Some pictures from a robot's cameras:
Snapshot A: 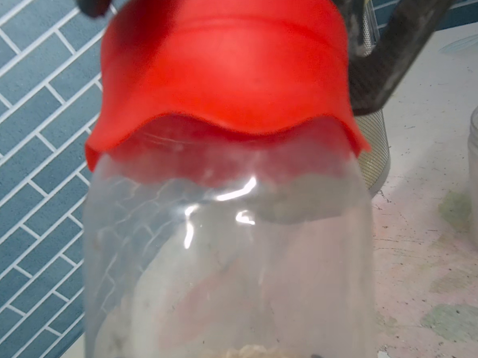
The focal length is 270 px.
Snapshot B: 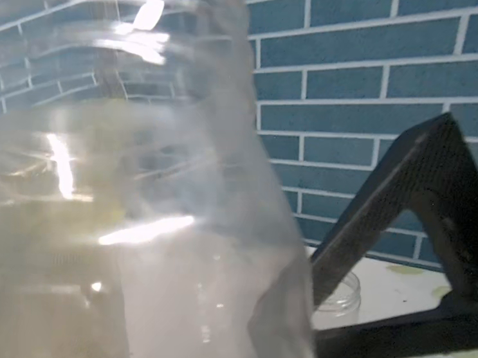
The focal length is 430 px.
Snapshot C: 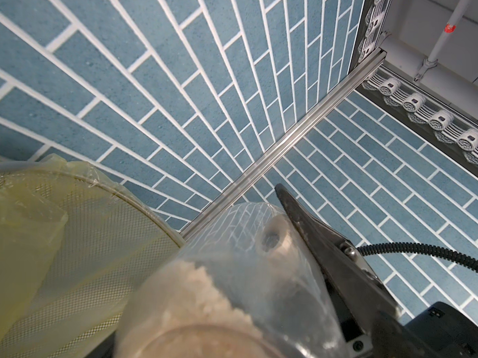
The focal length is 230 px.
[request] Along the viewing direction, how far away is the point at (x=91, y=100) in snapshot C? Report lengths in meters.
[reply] 0.300 m
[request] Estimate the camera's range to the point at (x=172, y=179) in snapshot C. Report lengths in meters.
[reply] 0.498 m
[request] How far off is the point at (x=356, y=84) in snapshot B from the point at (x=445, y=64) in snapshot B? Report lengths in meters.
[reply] 0.086 m
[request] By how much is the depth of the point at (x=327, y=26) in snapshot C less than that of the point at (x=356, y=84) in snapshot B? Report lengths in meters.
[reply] 0.187 m
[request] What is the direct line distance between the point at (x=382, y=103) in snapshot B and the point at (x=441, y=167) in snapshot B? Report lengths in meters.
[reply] 0.535 m
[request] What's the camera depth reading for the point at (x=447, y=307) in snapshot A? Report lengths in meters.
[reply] 0.239 m
